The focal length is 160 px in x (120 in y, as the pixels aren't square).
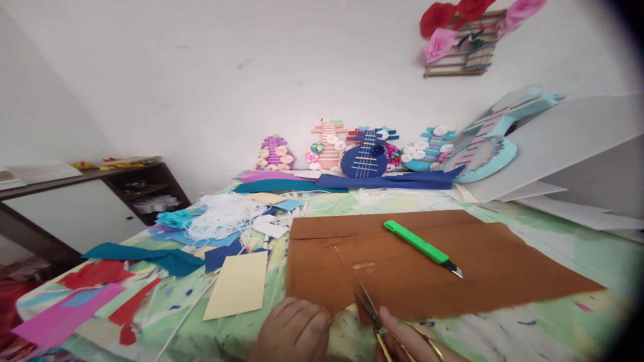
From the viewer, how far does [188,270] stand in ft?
1.033

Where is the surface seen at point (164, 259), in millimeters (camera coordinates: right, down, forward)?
(-339, 220, 335)

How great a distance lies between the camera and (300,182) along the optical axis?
2.258ft

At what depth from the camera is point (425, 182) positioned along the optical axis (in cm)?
63.3

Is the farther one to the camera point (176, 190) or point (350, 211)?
point (176, 190)

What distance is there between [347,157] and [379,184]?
0.221 metres

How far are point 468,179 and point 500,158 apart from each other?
114 millimetres

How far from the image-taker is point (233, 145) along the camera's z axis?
1.093 metres

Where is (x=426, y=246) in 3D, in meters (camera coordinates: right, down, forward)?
(0.208, 0.174, 0.321)

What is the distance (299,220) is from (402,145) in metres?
0.735

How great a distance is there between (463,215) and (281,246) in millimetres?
513

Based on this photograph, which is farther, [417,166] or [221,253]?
[417,166]

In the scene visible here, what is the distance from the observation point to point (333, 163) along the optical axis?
0.842 metres

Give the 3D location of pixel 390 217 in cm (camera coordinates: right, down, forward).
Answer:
(19.0, 13.4, 45.1)

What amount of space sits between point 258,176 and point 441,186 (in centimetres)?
81.7

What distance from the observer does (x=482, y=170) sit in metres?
0.518

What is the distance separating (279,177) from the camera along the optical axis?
76.0 cm

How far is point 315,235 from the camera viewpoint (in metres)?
0.374

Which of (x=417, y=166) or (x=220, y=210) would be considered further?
(x=417, y=166)

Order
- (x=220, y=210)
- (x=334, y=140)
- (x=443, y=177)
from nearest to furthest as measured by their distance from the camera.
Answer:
(x=220, y=210)
(x=443, y=177)
(x=334, y=140)

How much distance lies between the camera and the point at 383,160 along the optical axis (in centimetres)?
73.1

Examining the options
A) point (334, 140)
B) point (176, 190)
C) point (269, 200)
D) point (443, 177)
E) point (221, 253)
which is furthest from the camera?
point (176, 190)

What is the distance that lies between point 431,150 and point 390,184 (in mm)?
381
